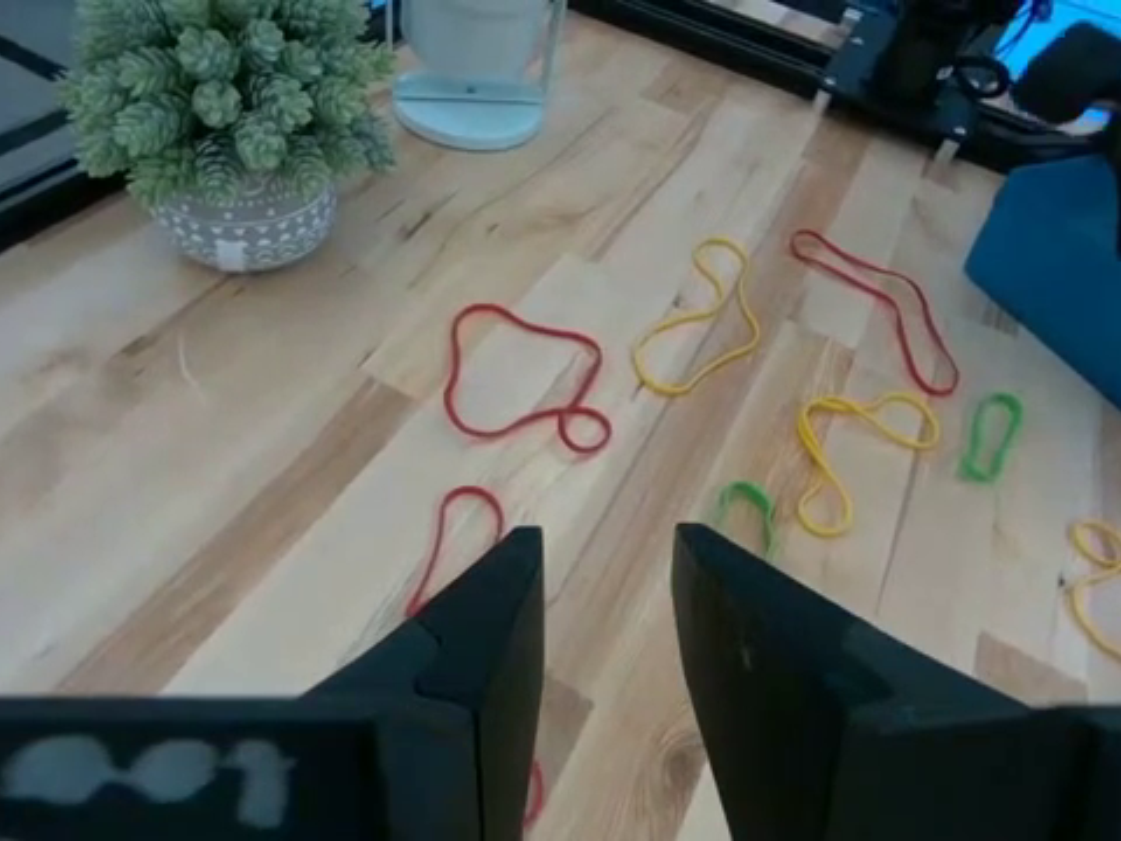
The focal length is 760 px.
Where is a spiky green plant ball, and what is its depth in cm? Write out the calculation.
Pixel: (211, 89)
Endpoints: (64, 102), (370, 102)
Span in pixels = 370 - 64 = 306 px
True span: about 13.1 cm
Depth = focal length * true span / span in pixels = 760 * 13.1 / 306 = 32.5 cm
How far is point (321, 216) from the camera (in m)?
0.38
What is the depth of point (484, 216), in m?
0.46
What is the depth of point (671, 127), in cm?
56.7
